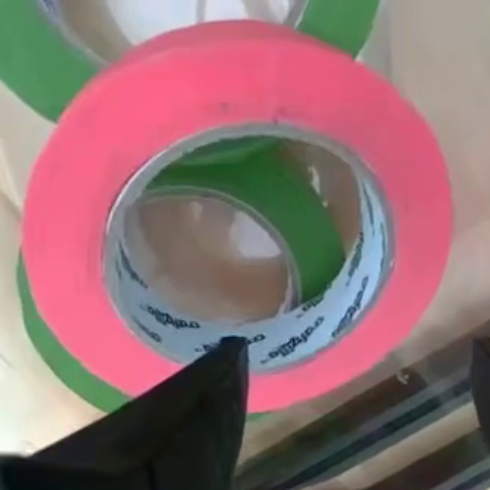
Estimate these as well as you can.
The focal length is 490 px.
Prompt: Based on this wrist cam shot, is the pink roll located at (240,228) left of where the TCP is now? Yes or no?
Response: Yes.

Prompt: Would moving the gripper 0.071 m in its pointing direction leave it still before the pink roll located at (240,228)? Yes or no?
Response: Yes.

